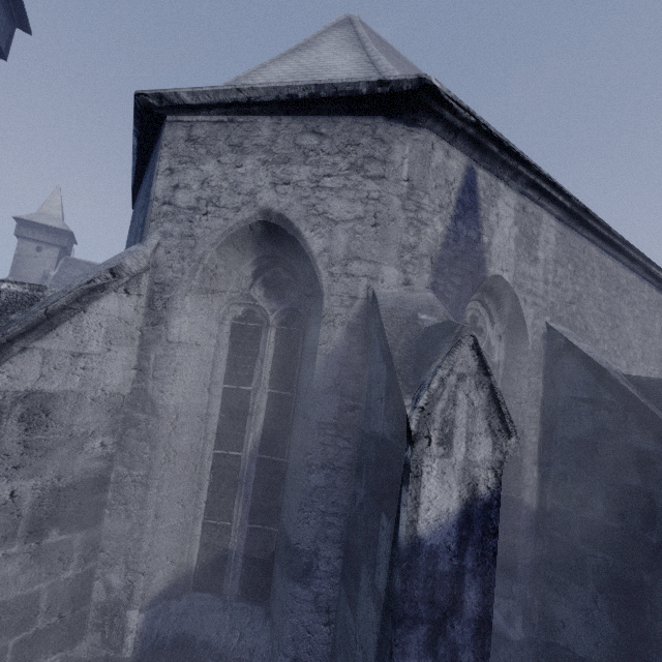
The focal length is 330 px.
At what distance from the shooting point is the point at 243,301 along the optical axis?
3557 millimetres

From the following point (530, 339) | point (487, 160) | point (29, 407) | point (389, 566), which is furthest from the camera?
point (530, 339)

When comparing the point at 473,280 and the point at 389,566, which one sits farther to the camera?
the point at 473,280

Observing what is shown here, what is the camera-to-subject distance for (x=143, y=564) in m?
2.88

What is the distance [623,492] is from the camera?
3.40 metres

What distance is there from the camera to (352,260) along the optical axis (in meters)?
2.96

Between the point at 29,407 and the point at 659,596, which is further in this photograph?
the point at 659,596

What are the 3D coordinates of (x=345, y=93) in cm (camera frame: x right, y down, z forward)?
(14, -218, 304)

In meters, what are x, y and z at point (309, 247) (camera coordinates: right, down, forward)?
(-0.19, -0.76, 3.02)

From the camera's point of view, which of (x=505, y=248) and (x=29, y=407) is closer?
(x=29, y=407)

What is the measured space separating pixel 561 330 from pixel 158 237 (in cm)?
476

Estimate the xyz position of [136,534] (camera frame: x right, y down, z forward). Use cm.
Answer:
(-173, 180, 293)

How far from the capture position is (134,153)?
169 inches

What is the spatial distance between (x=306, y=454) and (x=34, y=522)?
2.19 metres

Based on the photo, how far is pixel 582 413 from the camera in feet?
12.4

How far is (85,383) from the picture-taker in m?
2.83

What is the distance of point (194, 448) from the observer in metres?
3.21

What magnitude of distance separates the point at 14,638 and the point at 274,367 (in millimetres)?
2850

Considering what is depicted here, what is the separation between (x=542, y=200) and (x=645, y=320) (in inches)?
156

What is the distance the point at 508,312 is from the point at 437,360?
273 centimetres

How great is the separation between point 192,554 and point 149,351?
1.98 m

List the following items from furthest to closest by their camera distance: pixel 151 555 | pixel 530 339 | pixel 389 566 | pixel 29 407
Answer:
1. pixel 530 339
2. pixel 151 555
3. pixel 29 407
4. pixel 389 566

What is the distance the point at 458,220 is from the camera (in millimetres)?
3402
